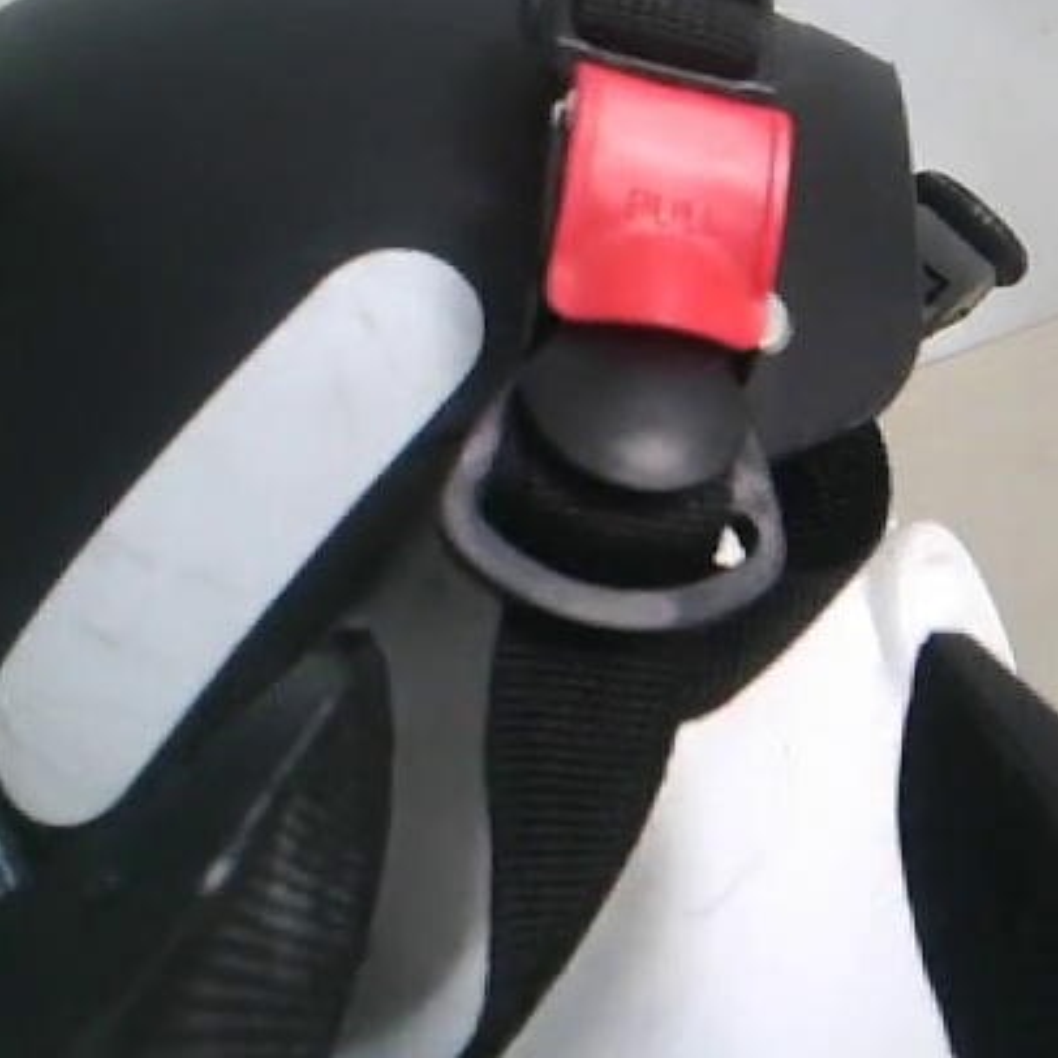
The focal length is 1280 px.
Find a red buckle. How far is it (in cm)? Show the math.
Location: (676, 173)
Opposite edges: (561, 187), (782, 226)
Size in pixels = sqrt((782 - 561)**2 + (226 - 187)**2) = 224 px
Physical size ~ 2.1 cm
Depth = focal length * physical size / size in pixels = 1280 * 2.1 / 224 = 12.0 cm
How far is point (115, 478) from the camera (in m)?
0.130
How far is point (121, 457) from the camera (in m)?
0.130
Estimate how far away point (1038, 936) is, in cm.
8.6
